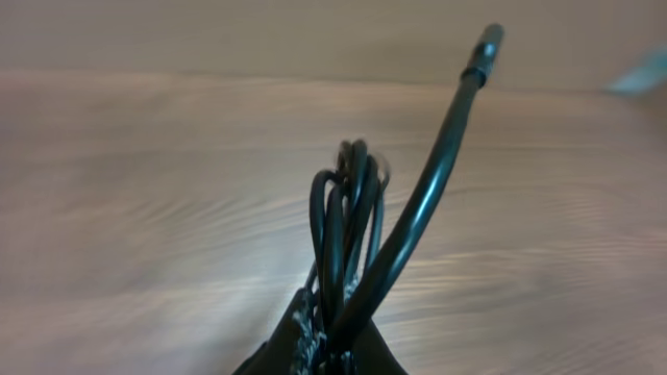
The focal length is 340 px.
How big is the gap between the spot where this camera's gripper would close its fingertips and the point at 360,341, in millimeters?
28

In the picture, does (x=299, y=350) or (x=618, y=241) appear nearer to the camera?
(x=299, y=350)

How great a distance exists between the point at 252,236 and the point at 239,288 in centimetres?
7.3

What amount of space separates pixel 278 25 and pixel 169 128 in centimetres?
24.3

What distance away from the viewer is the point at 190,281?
0.43 m

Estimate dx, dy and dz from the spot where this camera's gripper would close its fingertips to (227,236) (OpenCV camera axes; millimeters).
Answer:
(-149, 35, 379)

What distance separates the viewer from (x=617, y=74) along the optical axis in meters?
0.82

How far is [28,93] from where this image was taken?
20.09 inches

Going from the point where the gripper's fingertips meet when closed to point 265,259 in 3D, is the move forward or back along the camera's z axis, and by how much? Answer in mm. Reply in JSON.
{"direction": "forward", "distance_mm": 375}

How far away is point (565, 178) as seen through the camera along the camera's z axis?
687 mm

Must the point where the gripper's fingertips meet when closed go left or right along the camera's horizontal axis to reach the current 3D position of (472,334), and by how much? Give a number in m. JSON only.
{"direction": "right", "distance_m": 0.200}

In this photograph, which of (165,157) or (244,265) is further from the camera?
(165,157)

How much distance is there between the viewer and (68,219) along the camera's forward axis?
1.434ft

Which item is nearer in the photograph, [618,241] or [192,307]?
[192,307]

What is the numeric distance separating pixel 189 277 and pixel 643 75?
1114 millimetres

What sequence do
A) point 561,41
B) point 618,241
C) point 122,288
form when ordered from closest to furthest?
point 122,288, point 618,241, point 561,41

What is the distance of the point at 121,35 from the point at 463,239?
63.4 cm

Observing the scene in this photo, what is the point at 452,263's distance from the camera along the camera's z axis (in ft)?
1.75

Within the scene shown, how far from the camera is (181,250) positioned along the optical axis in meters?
0.45

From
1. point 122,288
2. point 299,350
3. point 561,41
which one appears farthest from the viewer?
point 561,41

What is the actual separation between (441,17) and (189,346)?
2.092ft

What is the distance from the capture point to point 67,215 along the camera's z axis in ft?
1.44

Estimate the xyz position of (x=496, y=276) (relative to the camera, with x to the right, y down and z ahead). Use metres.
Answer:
(0.260, 0.142, 0.541)

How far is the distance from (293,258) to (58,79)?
0.47m

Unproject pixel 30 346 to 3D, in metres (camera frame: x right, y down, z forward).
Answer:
(-0.332, 0.173, 0.367)

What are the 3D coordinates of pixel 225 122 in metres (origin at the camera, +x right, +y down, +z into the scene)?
(-0.182, -0.110, 0.565)

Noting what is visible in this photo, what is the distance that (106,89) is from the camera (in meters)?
0.54
